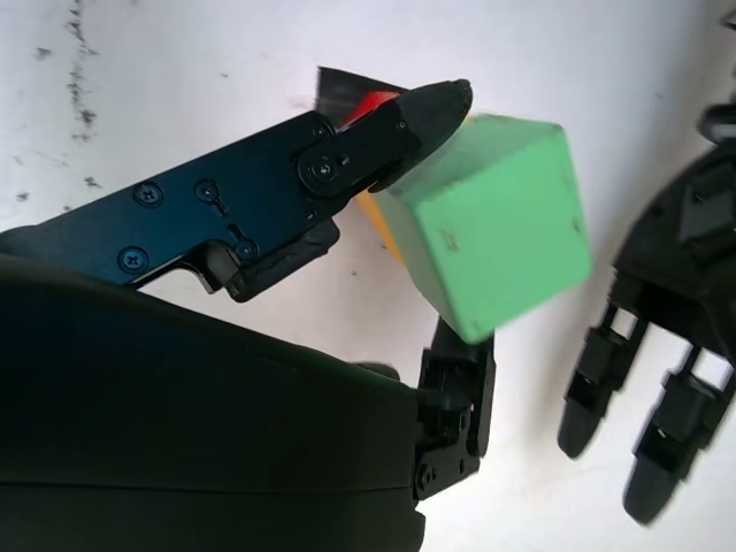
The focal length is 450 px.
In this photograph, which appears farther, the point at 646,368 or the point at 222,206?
the point at 646,368

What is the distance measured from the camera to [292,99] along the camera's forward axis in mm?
230

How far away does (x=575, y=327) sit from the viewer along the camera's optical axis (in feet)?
1.18

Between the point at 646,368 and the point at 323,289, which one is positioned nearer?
the point at 323,289

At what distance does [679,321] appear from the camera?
20.7 cm

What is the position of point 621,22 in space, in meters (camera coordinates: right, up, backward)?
(0.147, 0.154, -0.270)

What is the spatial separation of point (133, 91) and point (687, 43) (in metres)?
0.33

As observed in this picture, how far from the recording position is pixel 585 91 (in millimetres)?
281

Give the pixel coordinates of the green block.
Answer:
(489,219)

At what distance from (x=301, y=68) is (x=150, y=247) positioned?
0.18 m

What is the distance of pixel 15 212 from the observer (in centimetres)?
21.3

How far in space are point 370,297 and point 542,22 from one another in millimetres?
190

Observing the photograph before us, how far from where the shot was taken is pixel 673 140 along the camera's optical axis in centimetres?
31.4

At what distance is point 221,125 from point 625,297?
218mm

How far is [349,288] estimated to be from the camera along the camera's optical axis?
285 millimetres

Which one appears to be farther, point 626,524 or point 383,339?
point 626,524

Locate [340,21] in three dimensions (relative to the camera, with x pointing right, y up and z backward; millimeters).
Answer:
(-18, 127, -223)

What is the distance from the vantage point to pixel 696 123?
31.5cm
